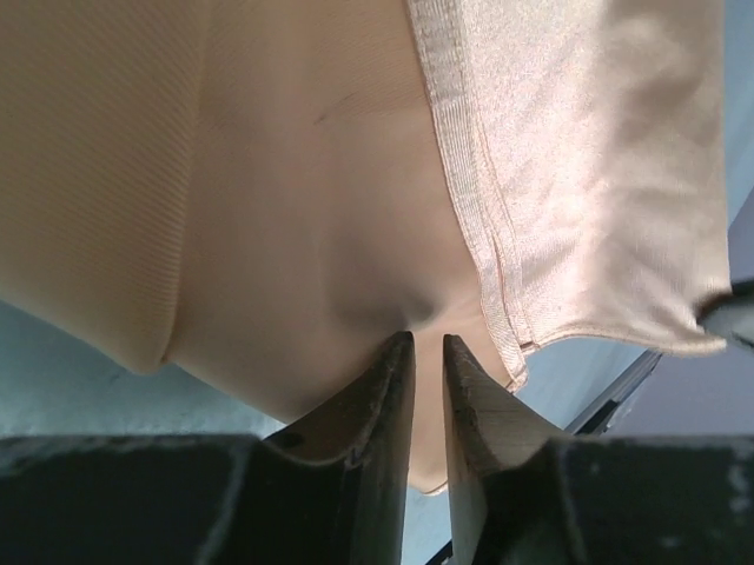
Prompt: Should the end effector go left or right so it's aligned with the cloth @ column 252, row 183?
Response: left

